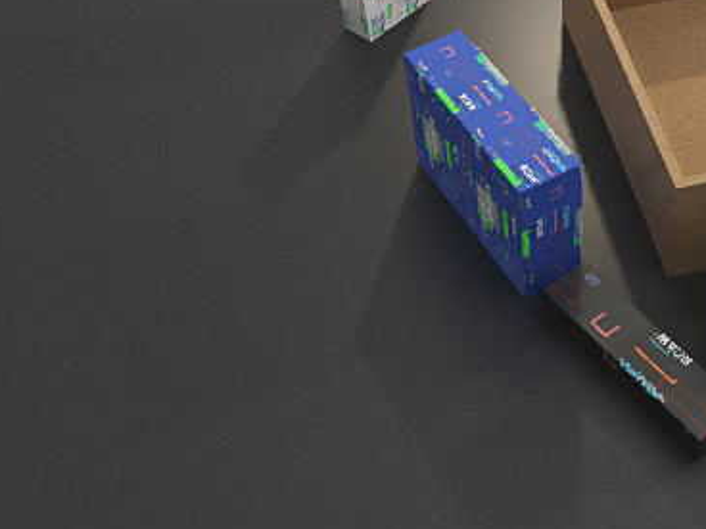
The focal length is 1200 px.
Q1. Of the spot at pixel (91, 338) and the spot at pixel (655, 374), which is a longer way from the camera?
A1. The spot at pixel (91, 338)

Q2. what depth is the box at pixel (643, 361) at
A2. Roughly 973 mm

Q3. Under 400 mm from the camera, the spot at pixel (668, 207)? Reply YES or NO.
A3. NO

Q4. In this image, is the spot at pixel (534, 255) over 600 mm away from the camera? Reply YES or NO.
A4. YES

